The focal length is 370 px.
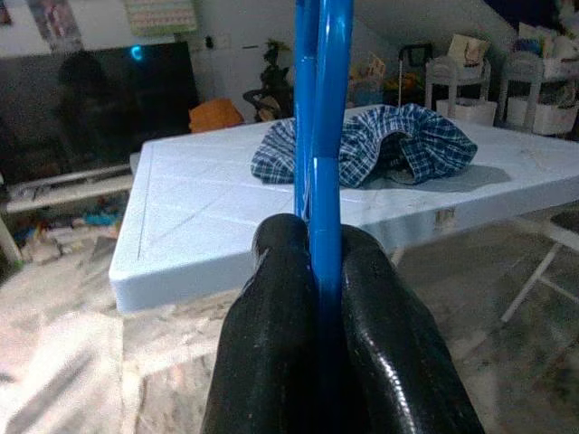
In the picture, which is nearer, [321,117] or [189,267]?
[321,117]

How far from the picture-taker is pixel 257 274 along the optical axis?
0.231ft

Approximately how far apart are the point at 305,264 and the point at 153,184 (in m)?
0.599

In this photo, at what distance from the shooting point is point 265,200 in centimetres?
51.0

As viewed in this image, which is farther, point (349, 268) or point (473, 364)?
point (473, 364)

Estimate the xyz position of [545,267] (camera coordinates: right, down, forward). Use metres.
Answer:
(0.784, 0.166, 1.142)

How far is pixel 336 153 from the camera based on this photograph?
0.079 metres

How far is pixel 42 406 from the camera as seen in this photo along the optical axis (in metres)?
1.069

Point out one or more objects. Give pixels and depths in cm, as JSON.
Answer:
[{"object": "blue bars", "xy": [319, 136], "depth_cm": 7.6}]

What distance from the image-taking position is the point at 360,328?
0.197 ft

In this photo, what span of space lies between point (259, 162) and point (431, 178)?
0.841 ft

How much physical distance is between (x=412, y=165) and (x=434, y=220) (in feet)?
0.343

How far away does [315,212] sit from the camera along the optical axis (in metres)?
0.075

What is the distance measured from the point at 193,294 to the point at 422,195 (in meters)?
0.320

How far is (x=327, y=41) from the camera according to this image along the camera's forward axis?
0.072 meters

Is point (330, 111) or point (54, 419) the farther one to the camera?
point (54, 419)

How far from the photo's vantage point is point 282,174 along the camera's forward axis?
21.61 inches

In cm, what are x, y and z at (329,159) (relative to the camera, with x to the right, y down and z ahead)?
(0.8, -1.2, 7.8)
